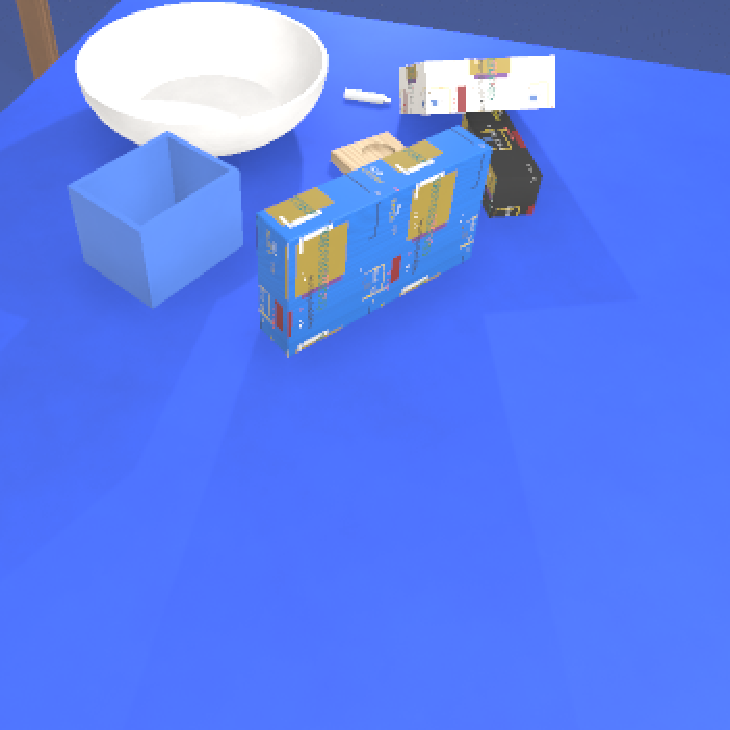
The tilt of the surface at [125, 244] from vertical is 0°.
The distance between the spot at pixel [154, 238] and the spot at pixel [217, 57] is 34.6 cm.
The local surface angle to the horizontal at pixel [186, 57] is 42°.
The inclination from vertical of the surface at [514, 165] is 89°.
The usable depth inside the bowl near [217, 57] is 5.9 cm.
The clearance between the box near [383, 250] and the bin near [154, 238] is 7.4 cm.
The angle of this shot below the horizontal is 49°.
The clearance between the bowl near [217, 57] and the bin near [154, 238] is 2.3 cm.
